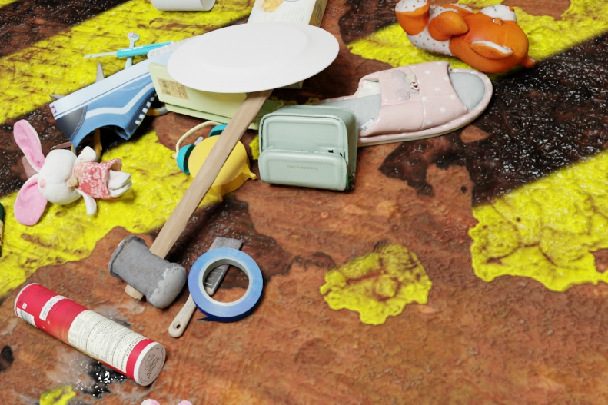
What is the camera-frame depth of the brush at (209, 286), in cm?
90.0
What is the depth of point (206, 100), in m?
0.997
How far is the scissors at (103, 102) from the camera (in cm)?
113.5
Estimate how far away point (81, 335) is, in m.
0.861
